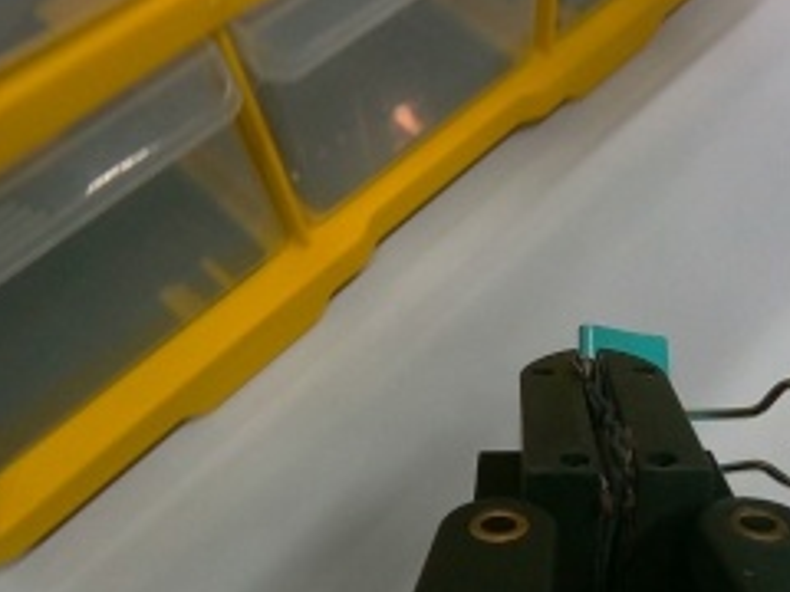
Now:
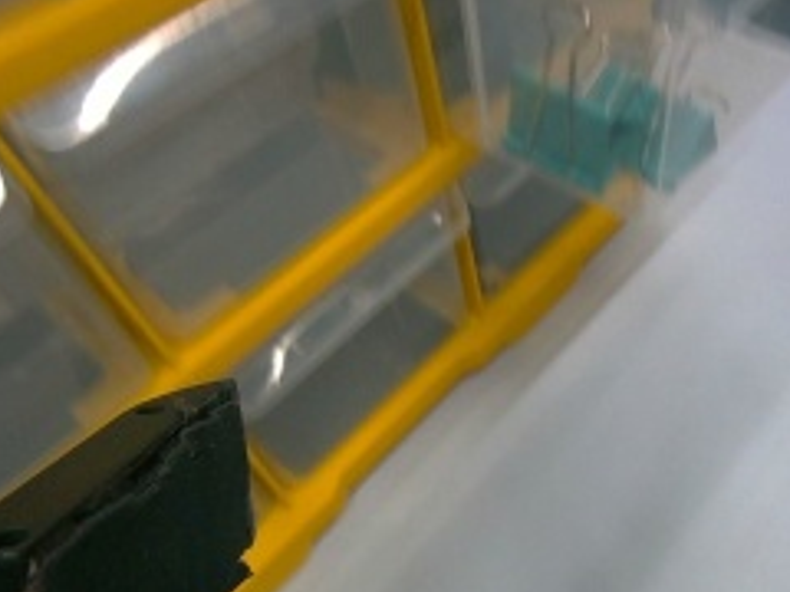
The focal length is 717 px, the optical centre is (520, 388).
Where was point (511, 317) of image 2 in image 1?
[584, 59]
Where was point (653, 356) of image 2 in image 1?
[742, 132]
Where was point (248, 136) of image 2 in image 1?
out of view
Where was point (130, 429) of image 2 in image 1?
on the gripper
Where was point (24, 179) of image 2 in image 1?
out of view
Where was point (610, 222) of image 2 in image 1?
out of view
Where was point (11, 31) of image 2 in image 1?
out of view
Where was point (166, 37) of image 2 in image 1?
out of view
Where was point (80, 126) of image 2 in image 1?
out of view
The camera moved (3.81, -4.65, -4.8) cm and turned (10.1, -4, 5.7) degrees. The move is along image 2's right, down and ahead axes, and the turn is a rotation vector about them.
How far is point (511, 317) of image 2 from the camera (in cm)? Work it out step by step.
Match in image 1: (584, 59)
Lens distortion: small
With the camera's turn undone = (584, 59) rotated by (-10.1, 4, -5.7) degrees = (604, 193)
Shift in y = 193 − 317 = -124 px
Pixels from centre = 193 − 388 = -195 px
Depth = (focal length × move down − pixels from centre × move ahead) ÷ shift = (717 × (-4.65) − (-195) × (-4.8)) ÷ (-124) = (-3334.05 − 936) ÷ (-124) = -4270.05 ÷ (-124) = 34.4 cm
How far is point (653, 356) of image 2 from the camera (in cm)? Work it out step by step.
Match in image 1: (742, 132)
Lens distortion: small
With the camera's turn undone = (742, 132) rotated by (-10.1, 4, -5.7) degrees = (766, 241)
Shift in y = 241 − 356 = -115 px
Pixels from centre = 241 − 388 = -147 px
Depth = (focal length × move down − pixels from centre × move ahead) ÷ shift = (717 × (-4.65) − (-147) × (-4.8)) ÷ (-115) = (-3334.05 − 705.6) ÷ (-115) = -4039.65 ÷ (-115) = 35.1 cm
